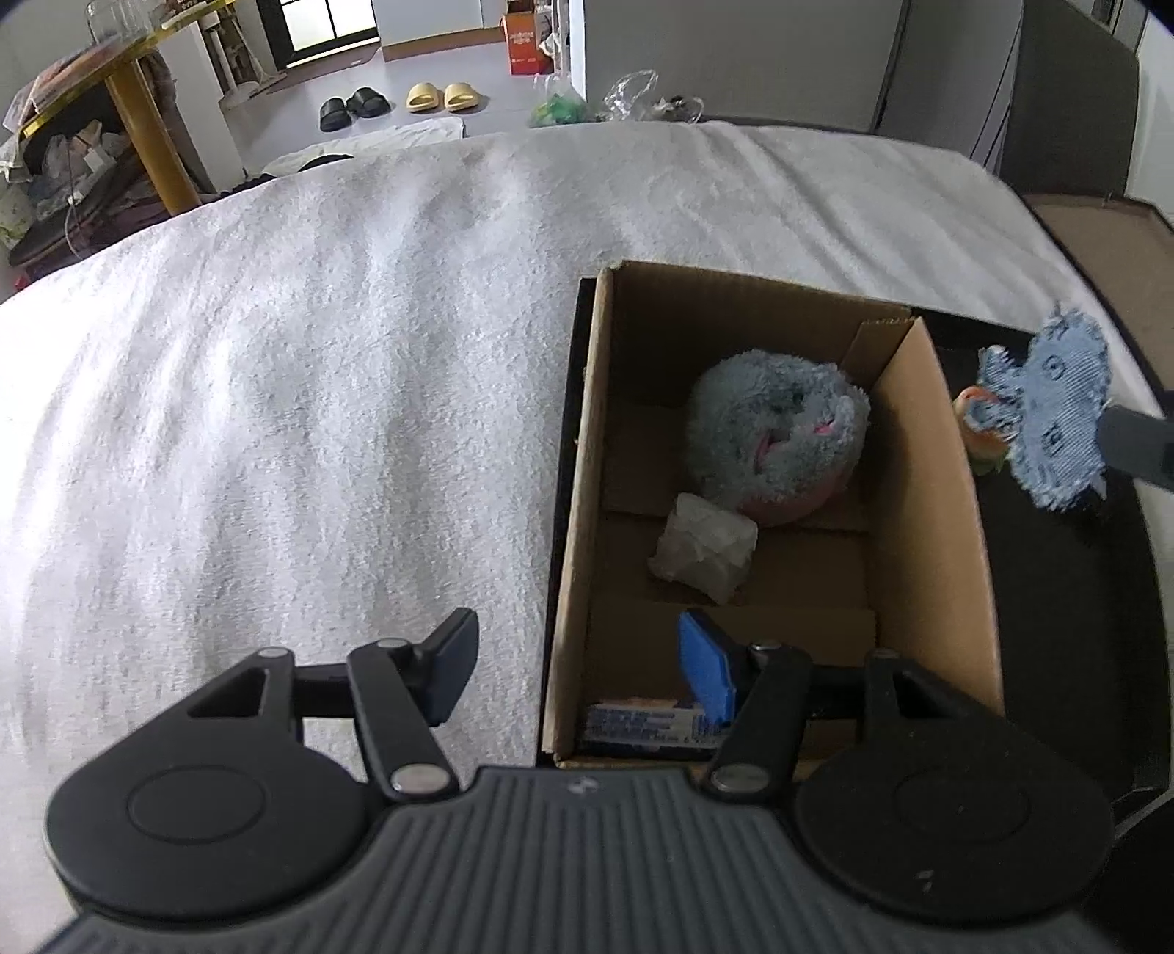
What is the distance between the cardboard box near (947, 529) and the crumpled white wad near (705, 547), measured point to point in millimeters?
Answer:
about 94 mm
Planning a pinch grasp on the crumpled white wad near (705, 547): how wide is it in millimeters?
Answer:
about 37 mm
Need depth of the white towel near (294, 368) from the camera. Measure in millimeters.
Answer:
about 315 mm
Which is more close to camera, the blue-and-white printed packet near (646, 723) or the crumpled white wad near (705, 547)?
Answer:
the blue-and-white printed packet
